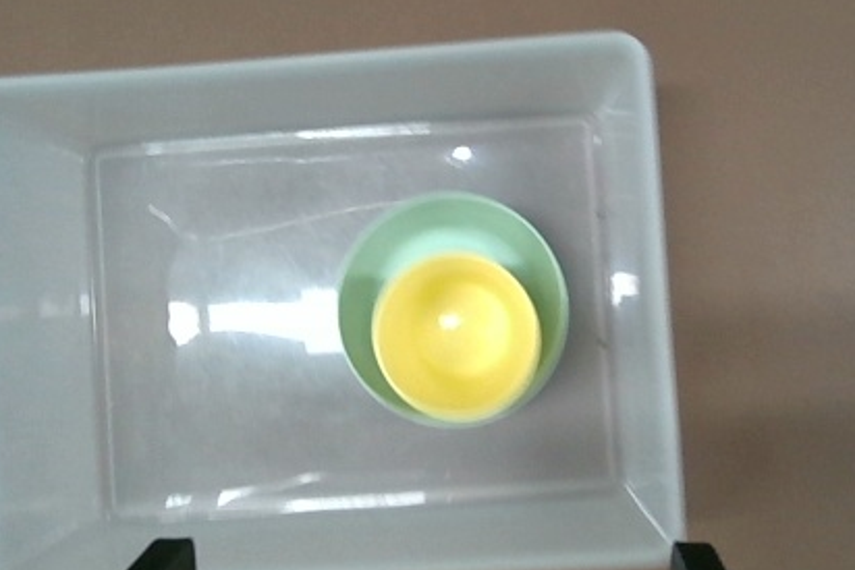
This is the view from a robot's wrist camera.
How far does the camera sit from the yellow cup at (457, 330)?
38.4cm
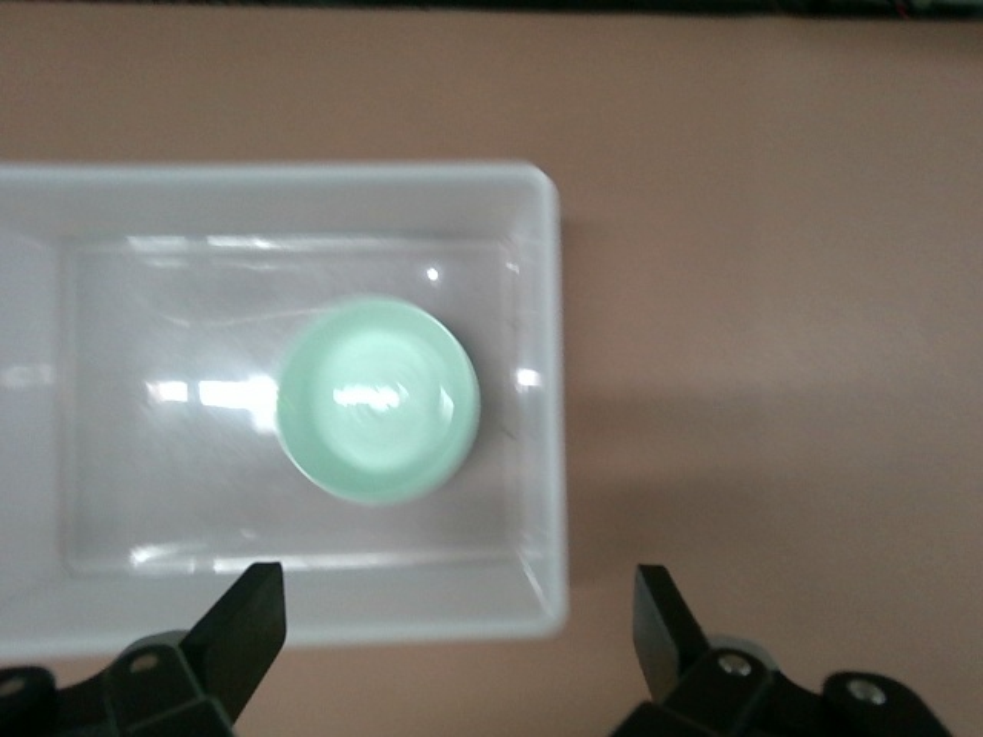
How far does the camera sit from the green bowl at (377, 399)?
39.4cm
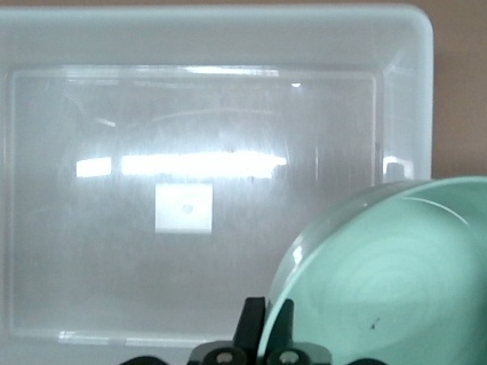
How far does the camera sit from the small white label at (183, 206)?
34.1cm
